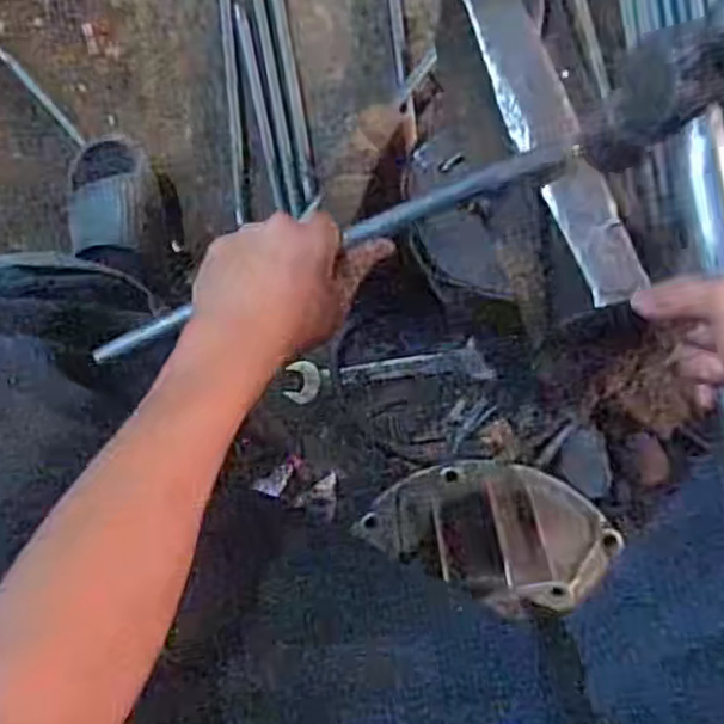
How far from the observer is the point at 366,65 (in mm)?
907

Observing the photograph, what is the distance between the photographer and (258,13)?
90.3 cm

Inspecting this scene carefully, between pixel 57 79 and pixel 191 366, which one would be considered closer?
pixel 191 366

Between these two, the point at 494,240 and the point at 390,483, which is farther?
the point at 390,483

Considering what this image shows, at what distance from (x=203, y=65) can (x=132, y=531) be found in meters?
0.69

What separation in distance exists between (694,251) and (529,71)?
0.679 feet

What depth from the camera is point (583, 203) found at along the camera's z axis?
546 millimetres

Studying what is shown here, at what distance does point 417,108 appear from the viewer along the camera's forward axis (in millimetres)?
894

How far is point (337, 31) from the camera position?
91.2 centimetres

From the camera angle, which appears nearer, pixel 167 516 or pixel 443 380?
pixel 167 516

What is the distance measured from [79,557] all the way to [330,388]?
573mm

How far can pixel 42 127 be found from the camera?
90.9cm

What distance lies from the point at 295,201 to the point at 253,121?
0.11 m

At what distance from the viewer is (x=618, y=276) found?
537mm

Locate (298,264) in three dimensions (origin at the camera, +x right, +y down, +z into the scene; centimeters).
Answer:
(-3.8, -5.8, 47.6)

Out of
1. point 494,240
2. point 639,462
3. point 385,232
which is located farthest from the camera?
point 639,462

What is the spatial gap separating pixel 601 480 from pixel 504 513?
0.14m

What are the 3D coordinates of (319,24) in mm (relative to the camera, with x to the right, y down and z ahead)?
(-49, -391, 911)

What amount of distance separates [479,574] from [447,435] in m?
0.19

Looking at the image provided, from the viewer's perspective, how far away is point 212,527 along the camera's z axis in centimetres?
85.7

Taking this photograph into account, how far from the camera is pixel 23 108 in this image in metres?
0.91

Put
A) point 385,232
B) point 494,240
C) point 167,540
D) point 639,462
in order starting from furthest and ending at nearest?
point 639,462 → point 494,240 → point 385,232 → point 167,540

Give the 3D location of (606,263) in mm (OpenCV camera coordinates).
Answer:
(160, -65, 539)
